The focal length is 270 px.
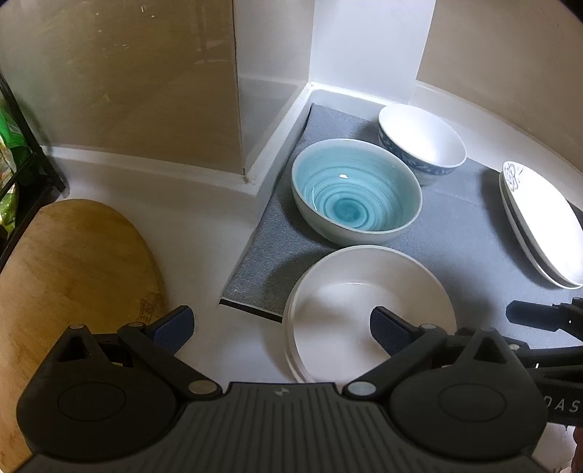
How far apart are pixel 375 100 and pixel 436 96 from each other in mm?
185

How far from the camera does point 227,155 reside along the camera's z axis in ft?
0.671

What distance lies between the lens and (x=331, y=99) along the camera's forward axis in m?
0.339

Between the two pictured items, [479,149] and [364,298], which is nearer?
[364,298]

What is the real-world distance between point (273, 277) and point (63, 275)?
0.214 m

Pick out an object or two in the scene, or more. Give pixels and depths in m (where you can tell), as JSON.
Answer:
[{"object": "round wooden cutting board", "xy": [69, 277], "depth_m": 0.200}, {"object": "blue band", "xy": [411, 160]}, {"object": "grey mat", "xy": [470, 262], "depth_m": 0.245}, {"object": "teal swirl bowl", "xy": [355, 191], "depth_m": 0.278}]

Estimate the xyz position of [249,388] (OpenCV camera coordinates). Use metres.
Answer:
(-0.009, 0.037, 0.060)

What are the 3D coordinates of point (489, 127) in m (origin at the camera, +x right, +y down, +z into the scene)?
(0.401, -0.226, 0.389)

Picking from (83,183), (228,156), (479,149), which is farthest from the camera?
(479,149)

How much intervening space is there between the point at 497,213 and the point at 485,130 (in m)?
0.238

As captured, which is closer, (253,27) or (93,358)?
(93,358)

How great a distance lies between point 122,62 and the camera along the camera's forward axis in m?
0.143

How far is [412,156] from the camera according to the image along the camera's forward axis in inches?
9.66

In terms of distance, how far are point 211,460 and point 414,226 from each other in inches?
11.04

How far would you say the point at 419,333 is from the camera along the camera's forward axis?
92mm

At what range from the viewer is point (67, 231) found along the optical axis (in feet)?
0.749

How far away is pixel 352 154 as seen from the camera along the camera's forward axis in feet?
0.871

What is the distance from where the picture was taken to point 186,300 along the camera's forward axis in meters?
0.216
